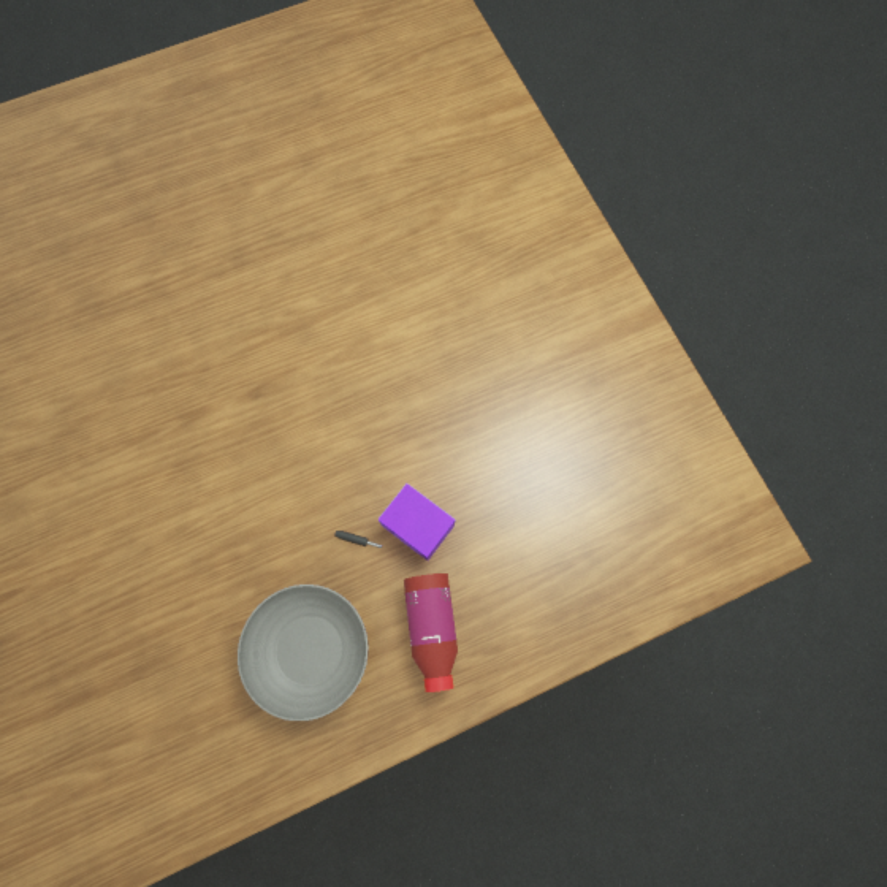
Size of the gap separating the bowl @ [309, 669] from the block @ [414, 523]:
87 mm
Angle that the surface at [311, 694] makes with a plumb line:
61 degrees
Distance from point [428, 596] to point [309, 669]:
155 mm
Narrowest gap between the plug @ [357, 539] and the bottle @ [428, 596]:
47 mm
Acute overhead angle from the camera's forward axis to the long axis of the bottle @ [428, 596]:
8 degrees
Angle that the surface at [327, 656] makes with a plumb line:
90 degrees
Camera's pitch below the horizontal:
73 degrees
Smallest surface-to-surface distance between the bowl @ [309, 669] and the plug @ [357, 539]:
61 mm
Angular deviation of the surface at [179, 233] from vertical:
90 degrees
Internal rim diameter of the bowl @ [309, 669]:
131 mm
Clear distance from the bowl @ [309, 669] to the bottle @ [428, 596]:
44 mm
